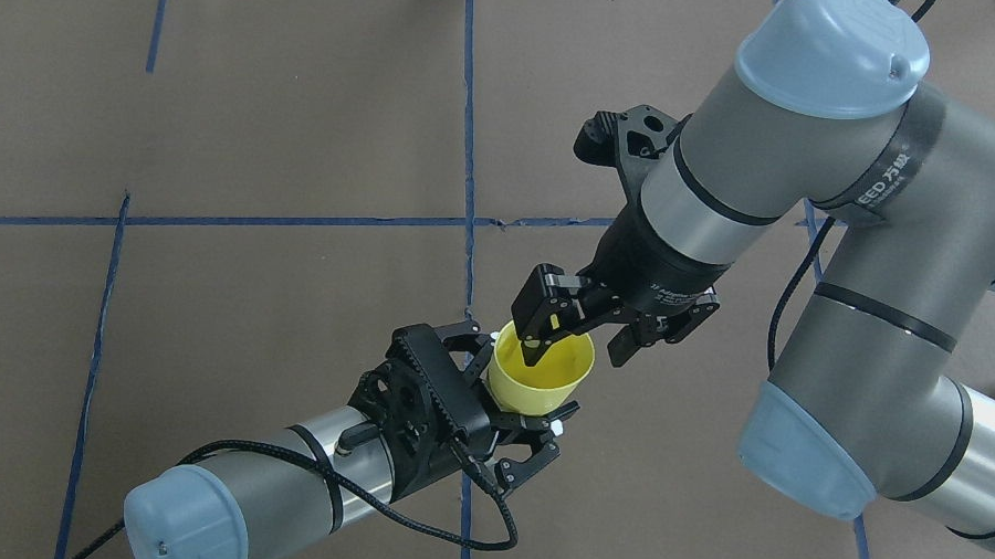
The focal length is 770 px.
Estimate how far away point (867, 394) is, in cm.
38.9
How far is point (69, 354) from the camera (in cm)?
83.3
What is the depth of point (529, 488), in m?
0.791
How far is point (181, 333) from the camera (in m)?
0.848
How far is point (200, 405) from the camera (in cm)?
81.9
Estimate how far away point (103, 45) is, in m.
0.978
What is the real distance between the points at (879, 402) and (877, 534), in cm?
46.9
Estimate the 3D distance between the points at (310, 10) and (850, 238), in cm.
80.9
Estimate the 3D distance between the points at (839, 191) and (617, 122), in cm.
16.6
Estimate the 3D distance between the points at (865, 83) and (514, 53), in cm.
68.9
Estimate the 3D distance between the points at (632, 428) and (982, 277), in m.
0.462
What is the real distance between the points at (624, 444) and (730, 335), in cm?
17.6
